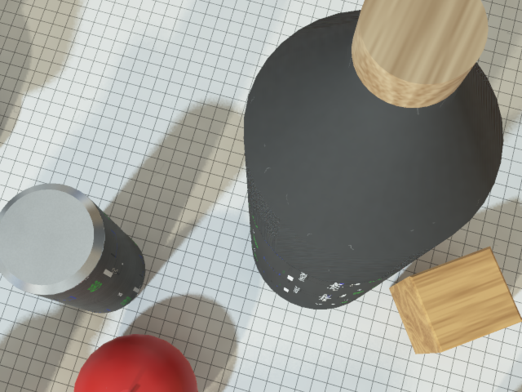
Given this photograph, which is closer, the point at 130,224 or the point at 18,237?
the point at 18,237

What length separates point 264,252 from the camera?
0.35 metres

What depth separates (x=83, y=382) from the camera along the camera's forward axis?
1.314 ft

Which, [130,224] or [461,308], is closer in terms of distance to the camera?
[461,308]

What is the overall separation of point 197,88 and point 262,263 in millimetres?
152

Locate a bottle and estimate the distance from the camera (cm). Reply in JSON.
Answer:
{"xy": [368, 145], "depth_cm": 20.1}

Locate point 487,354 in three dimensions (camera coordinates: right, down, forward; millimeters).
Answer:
(142, 99, 458)

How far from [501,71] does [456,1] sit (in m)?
0.35

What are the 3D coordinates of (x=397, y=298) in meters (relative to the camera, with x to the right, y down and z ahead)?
(0.084, 0.063, 0.451)

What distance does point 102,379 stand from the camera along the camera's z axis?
1.293ft

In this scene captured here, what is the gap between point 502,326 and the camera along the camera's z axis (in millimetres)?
395

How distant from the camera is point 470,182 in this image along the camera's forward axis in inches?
8.90

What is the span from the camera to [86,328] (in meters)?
0.46

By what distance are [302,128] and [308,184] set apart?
0.02 m

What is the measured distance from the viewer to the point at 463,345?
18.08 inches

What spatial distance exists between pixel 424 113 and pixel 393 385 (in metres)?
0.30

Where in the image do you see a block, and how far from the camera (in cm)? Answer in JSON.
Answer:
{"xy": [455, 303], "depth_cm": 39.8}

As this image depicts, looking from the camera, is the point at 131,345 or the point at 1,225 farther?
the point at 131,345

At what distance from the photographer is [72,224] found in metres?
0.34
